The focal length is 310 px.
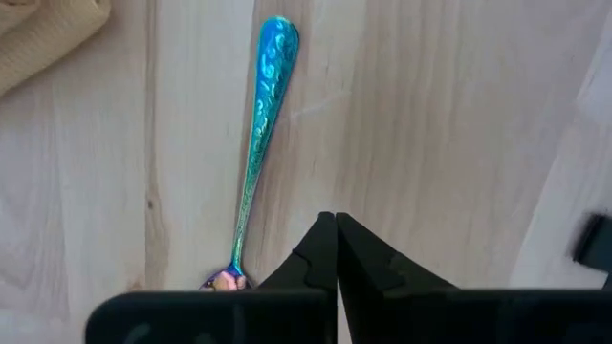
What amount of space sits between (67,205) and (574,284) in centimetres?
25.9

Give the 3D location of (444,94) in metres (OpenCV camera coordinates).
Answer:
(0.059, -0.035, 0.133)

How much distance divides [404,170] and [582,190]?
0.081m

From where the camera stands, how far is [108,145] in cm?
15.0

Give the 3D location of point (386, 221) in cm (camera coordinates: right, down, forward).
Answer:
(3.8, 2.2, 14.9)

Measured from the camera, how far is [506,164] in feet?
0.455

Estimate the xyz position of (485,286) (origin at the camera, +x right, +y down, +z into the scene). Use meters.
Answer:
(0.089, 0.056, 0.154)

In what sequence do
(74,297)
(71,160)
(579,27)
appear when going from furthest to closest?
1. (74,297)
2. (71,160)
3. (579,27)

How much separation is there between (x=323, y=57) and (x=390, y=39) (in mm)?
29

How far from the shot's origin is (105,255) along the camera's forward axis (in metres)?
0.166

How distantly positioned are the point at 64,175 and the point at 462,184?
19.5 centimetres

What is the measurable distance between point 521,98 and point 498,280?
0.288 feet

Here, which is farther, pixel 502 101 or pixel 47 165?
pixel 47 165

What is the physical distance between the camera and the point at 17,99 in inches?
5.79

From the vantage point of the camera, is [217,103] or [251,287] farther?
[251,287]

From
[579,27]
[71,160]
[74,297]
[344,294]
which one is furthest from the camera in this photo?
[74,297]

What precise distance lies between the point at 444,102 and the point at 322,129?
54 mm

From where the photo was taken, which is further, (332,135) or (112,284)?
(112,284)

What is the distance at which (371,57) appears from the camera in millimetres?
132

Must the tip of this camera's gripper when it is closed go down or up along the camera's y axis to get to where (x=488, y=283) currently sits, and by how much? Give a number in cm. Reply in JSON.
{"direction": "down", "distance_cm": 3.5}

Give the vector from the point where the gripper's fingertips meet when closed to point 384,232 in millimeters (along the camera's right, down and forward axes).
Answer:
(27, 9, 41)

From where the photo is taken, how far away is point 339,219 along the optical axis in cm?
10.0

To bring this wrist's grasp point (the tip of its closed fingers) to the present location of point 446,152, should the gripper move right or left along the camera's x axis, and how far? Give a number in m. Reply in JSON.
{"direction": "right", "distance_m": 0.052}

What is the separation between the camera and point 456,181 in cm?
14.2

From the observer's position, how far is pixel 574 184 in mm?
139

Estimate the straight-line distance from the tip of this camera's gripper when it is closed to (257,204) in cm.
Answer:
5.5

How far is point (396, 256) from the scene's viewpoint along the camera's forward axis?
2.84 inches
